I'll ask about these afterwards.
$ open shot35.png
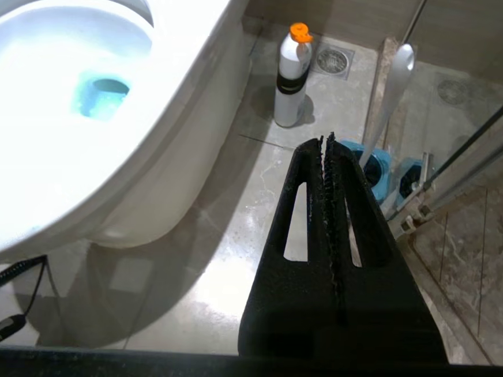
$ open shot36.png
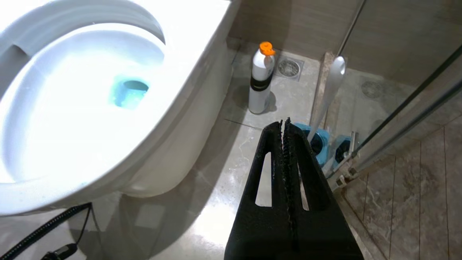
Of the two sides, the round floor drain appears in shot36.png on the right.
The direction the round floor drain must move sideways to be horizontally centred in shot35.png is left.
